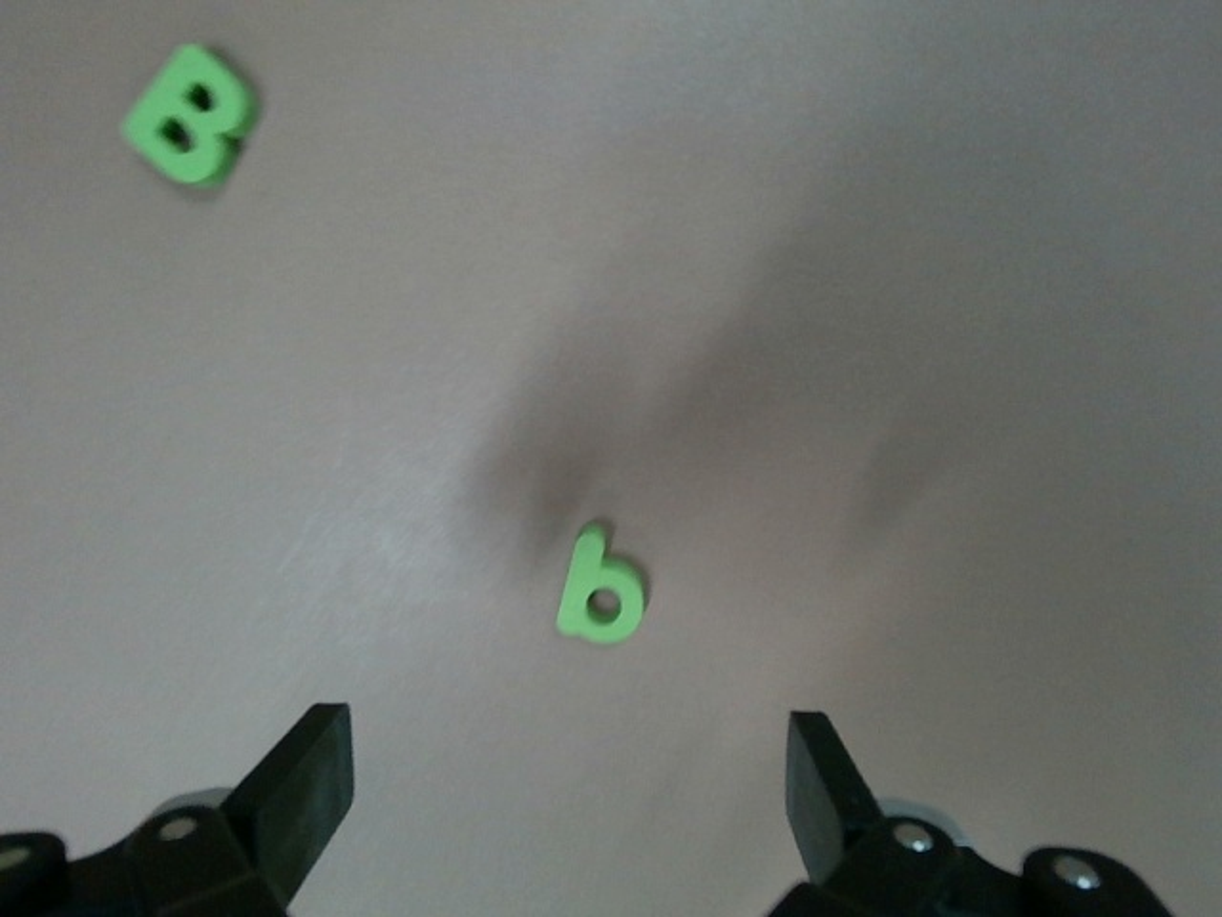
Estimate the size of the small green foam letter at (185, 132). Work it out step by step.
Actual size ≈ 3.2 cm
Edge pixels: (159, 168), (230, 73)
Size in the image = √((230 − 159)² + (168 − 73)²) = 119 px
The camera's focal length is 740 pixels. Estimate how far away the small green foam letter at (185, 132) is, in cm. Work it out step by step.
Depth = focal length × actual size ÷ size in the image = 740 × 3.2 ÷ 119 = 19.9 cm
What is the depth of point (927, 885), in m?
0.10
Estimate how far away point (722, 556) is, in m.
0.22
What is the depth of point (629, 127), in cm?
20.0
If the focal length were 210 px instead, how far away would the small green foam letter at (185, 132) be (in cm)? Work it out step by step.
Depth = focal length × actual size ÷ size in the image = 210 × 3.2 ÷ 119 = 5.6 cm
